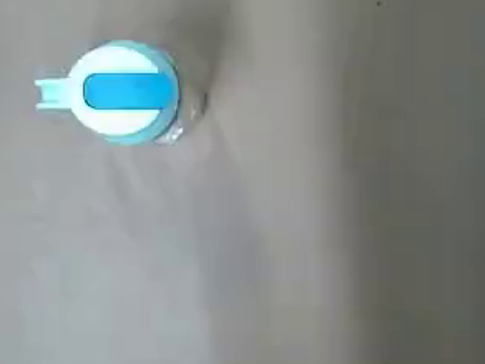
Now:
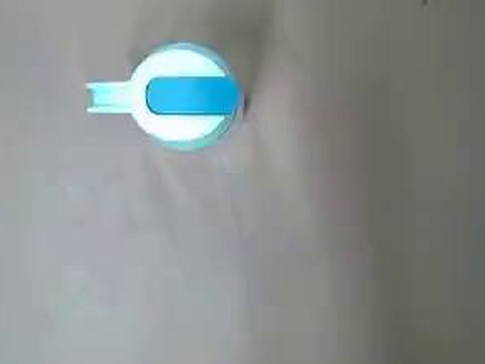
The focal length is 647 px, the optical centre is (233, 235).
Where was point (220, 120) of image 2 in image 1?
[155, 115]
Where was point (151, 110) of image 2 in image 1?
[90, 105]
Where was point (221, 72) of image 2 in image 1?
[156, 68]
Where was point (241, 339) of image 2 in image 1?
[201, 334]
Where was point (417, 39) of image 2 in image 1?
[372, 37]
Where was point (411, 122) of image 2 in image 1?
[366, 119]
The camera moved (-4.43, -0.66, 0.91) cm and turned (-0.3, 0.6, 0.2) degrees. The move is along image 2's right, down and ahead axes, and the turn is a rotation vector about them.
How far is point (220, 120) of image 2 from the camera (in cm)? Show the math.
In image 1: (155, 115)
Lens distortion: small
Without the rotation = (155, 115) rotated by (0.3, -0.6, -0.2) degrees = (148, 112)
Disparity in x = 148 - 220 = -72 px
Pixels from centre = 148 - 233 = -85 px
Depth = (focal length * move right - pixels from centre * move ahead) / disparity = (647 * (-4.43) - (-85) * 0.91) / (-72) = (-2866.21 - (-77.35)) / (-72) = -2788.86 / (-72) = 38.7 cm
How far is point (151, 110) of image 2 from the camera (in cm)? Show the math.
In image 1: (90, 105)
Lens distortion: small
Without the rotation = (90, 105) rotated by (0.3, -0.6, -0.2) degrees = (82, 102)
Disparity in x = 82 - 151 = -69 px
Pixels from centre = 82 - 233 = -151 px
Depth = (focal length * move right - pixels from centre * move ahead) / disparity = (647 * (-4.43) - (-151) * 0.91) / (-69) = (-2866.21 - (-137.41)) / (-69) = -2728.8 / (-69) = 39.5 cm
